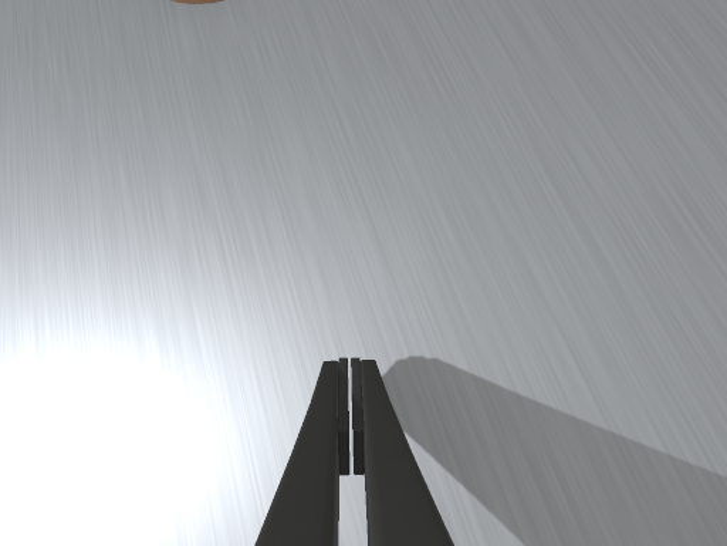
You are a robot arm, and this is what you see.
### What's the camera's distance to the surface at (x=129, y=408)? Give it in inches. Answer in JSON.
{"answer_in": 5.5}

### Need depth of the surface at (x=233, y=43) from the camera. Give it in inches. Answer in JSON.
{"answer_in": 6.7}

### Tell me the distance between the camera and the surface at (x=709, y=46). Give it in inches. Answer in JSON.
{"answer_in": 4.8}

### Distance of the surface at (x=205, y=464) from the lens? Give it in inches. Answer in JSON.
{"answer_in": 5.0}

